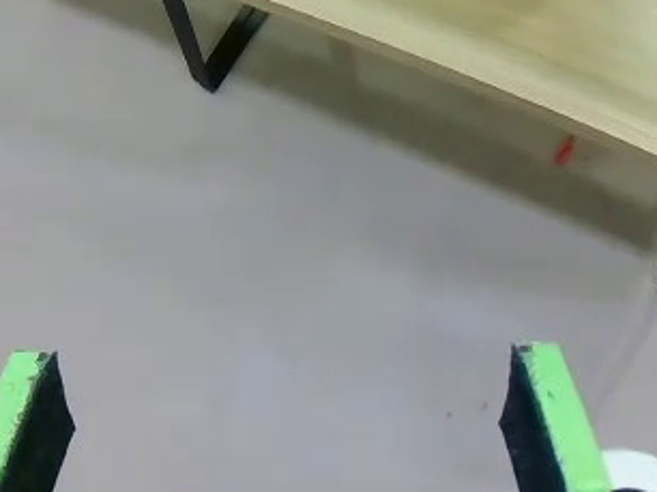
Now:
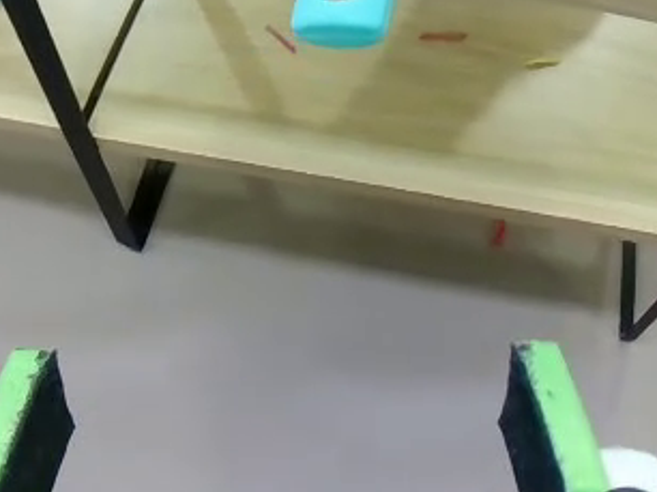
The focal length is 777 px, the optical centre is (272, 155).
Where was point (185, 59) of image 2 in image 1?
out of view
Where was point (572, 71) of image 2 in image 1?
out of view
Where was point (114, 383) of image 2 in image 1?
[157, 209]
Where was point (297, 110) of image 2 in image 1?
out of view
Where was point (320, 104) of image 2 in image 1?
out of view
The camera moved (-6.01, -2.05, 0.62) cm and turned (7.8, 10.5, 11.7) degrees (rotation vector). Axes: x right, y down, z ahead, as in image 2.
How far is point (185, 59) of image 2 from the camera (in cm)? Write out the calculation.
In image 1: out of view, so can't triangulate
Depth by eye ≈ 51.1 cm
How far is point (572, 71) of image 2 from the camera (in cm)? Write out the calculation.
In image 1: out of view, so can't triangulate
Depth by eye ≈ 48.4 cm
